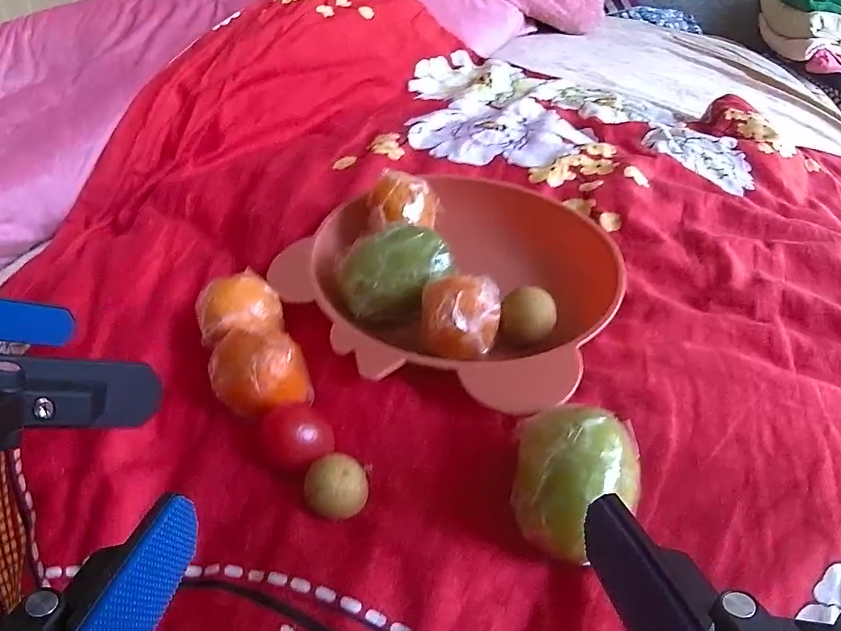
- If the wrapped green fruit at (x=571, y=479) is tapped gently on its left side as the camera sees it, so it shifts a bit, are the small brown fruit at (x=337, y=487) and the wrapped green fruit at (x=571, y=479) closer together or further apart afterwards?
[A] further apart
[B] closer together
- [A]
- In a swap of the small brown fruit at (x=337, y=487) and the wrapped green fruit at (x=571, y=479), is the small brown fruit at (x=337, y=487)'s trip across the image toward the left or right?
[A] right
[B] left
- [A]
